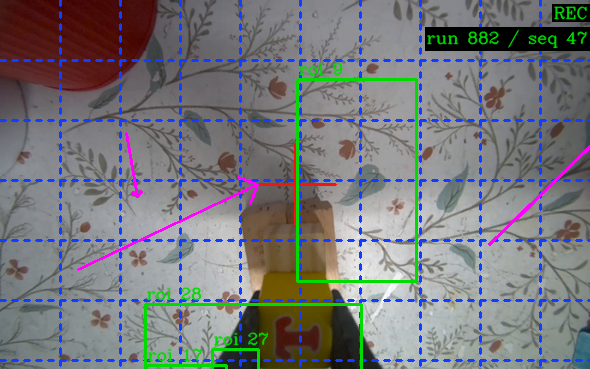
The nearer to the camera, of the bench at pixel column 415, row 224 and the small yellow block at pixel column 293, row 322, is the small yellow block.
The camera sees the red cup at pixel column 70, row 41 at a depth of 4 in.
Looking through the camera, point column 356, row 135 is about 5 in away.
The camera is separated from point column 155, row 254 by 6 in.
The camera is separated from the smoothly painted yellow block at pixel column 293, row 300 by 3 in.
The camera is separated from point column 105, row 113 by 5 in.
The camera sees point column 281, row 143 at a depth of 5 in.
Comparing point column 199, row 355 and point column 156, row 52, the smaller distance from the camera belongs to point column 156, row 52.
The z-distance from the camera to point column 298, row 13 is 5 in.
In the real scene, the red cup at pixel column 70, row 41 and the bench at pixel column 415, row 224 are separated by 8 in, point to point.
